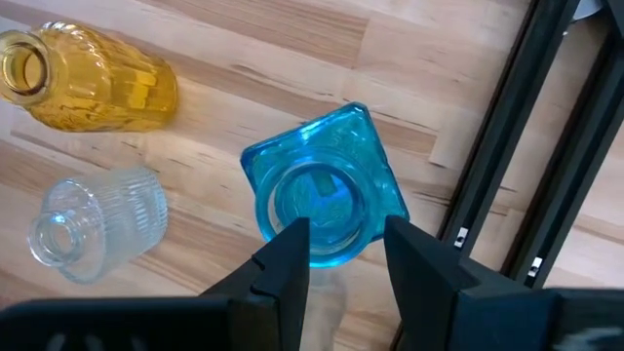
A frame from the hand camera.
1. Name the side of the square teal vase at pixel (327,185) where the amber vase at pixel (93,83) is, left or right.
Left
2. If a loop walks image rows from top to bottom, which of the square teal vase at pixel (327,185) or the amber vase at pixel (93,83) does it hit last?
The square teal vase
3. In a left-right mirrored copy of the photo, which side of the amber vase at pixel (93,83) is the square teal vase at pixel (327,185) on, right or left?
Left
